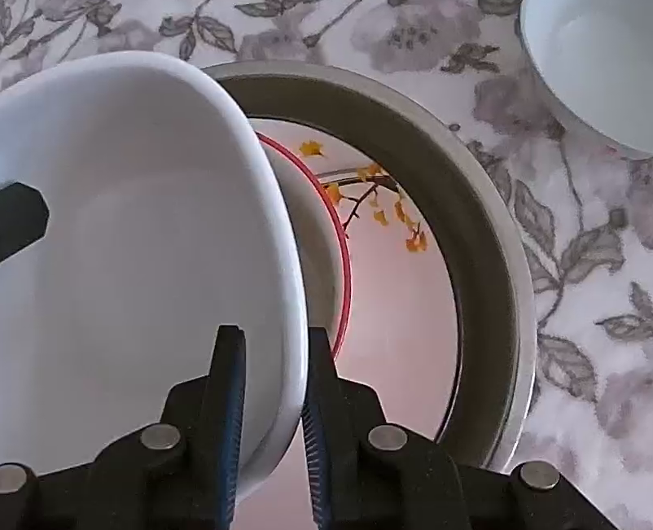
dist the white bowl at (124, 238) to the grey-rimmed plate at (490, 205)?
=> 4.9 inches
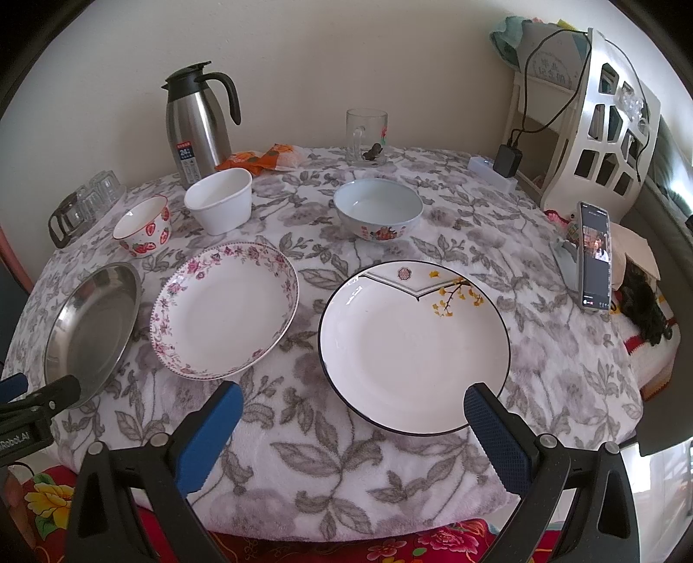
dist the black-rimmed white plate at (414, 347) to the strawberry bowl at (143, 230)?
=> 15.8 inches
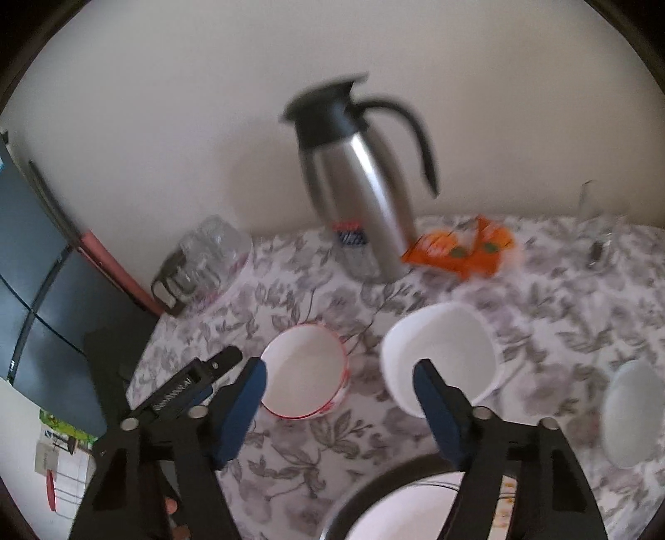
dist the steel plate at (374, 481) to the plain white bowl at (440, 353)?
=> 6.3 inches
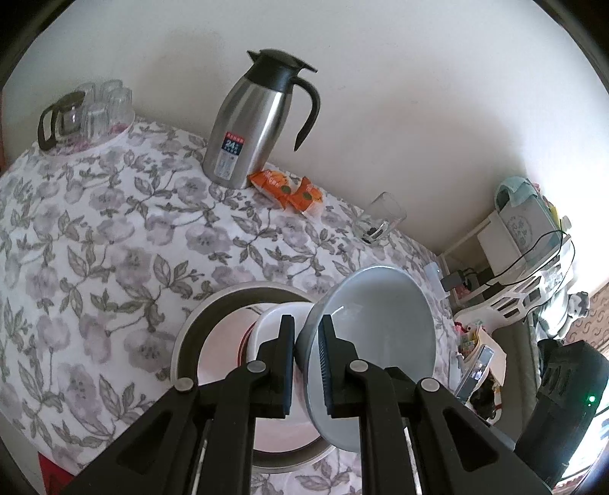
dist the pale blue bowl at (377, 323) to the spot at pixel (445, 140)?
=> 22.5 inches
